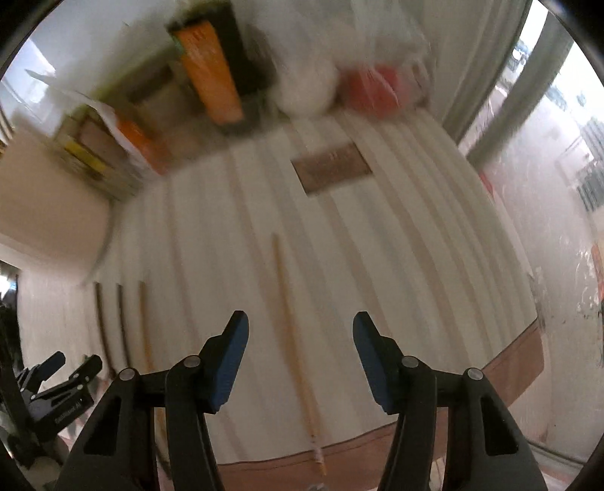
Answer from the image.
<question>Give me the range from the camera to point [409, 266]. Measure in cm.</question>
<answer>17.5</answer>
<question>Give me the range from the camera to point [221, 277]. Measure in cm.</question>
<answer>18.9</answer>
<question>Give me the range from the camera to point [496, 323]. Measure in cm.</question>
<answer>15.4</answer>
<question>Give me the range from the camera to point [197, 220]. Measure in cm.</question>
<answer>20.5</answer>
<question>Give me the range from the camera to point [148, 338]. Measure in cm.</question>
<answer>17.9</answer>
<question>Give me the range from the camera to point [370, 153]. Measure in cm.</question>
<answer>20.5</answer>
